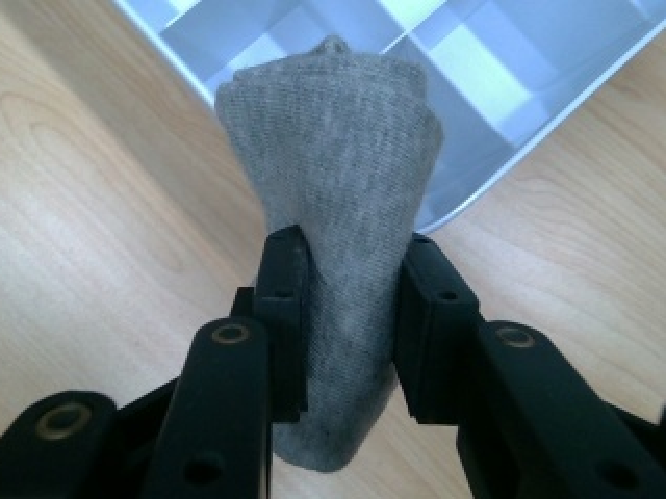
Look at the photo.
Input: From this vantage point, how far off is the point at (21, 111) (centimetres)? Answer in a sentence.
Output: Relative to the camera, the point at (21, 111) sits at a depth of 21.4 centimetres.
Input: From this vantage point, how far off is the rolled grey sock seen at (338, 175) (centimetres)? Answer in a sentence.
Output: Relative to the camera, the rolled grey sock seen at (338, 175) sits at a depth of 7.9 centimetres.
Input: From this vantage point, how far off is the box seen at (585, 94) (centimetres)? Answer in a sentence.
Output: Relative to the camera, the box seen at (585, 94) sits at a depth of 15.9 centimetres.
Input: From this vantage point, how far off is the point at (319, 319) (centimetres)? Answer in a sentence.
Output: Relative to the camera, the point at (319, 319) sits at a depth of 8.8 centimetres.
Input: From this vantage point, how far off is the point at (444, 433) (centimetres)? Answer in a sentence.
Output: Relative to the camera, the point at (444, 433) sits at a depth of 22.2 centimetres.
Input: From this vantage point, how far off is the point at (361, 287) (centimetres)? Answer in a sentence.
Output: Relative to the camera, the point at (361, 287) sits at a depth of 8.6 centimetres.
